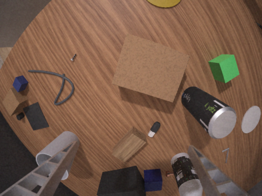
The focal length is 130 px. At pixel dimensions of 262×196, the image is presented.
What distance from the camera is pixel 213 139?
318mm

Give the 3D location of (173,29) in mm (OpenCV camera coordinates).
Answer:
(88, -141, 240)

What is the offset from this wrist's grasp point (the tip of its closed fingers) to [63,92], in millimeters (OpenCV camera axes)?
(-160, -61, 169)

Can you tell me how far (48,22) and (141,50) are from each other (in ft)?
0.774

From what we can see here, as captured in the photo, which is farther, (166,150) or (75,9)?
(166,150)

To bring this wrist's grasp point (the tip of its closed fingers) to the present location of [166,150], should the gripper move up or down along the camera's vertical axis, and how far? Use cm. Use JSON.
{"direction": "down", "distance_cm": 9.3}

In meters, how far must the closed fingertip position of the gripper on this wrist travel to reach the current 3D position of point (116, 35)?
0.219

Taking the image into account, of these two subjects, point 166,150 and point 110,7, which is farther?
point 166,150

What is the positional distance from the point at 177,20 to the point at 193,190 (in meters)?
0.359

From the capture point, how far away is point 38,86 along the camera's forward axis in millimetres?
286

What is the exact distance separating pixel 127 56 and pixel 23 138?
442 millimetres

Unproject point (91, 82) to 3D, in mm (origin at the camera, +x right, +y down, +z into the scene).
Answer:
(-86, -33, 280)

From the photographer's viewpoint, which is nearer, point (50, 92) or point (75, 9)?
point (75, 9)

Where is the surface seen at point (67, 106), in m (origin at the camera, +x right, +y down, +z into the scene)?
(-0.152, 0.019, 0.298)

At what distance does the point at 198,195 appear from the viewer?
0.202m

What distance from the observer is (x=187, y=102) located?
9.68 inches

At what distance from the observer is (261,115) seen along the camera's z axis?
29.3cm

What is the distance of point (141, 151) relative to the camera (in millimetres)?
331

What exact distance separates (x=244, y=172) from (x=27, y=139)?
0.883 meters

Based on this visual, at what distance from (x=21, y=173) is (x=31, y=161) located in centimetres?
7.3

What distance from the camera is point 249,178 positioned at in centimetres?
40.0

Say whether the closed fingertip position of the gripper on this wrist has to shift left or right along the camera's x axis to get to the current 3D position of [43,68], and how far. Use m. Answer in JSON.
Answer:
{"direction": "left", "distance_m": 0.215}

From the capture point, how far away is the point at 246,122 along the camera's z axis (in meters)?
0.296

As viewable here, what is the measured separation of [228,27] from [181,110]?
0.239 m

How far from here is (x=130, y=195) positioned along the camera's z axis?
270mm
